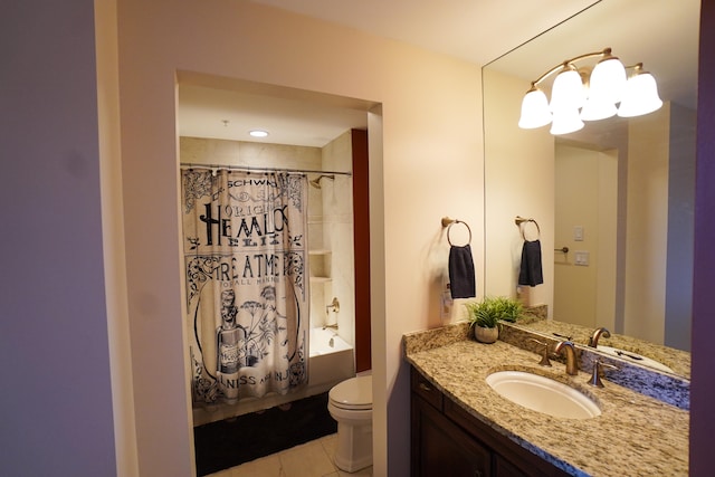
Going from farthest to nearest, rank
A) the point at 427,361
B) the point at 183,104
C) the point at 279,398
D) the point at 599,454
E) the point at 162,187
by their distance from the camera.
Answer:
the point at 279,398, the point at 183,104, the point at 427,361, the point at 162,187, the point at 599,454

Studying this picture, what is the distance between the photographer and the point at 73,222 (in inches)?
28.3

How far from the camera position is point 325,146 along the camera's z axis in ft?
10.3

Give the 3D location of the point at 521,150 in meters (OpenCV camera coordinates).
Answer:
(0.94, -0.51, 1.68)

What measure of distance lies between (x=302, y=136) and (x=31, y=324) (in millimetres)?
2437

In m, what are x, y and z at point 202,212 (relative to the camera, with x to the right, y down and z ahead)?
(-1.21, -0.20, 2.29)

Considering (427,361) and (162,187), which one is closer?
(162,187)

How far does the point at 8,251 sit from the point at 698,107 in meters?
1.45

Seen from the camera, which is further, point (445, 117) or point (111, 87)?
point (445, 117)

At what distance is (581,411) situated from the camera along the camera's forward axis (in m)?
1.13

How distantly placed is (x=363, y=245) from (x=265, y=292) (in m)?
0.95

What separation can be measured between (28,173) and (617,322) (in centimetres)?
204

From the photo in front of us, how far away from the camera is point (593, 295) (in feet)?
4.48

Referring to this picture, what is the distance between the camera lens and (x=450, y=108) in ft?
5.27

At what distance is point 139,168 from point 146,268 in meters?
0.36

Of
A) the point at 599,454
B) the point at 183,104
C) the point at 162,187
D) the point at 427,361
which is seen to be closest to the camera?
the point at 599,454

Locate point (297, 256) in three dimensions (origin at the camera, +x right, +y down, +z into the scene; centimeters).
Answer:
(-53, 16, 260)

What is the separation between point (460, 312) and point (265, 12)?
1735 millimetres

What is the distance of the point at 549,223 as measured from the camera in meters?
1.58

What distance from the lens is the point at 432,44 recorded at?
1.48m

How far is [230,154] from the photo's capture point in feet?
9.29

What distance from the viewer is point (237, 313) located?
2404mm

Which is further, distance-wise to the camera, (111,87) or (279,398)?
(279,398)
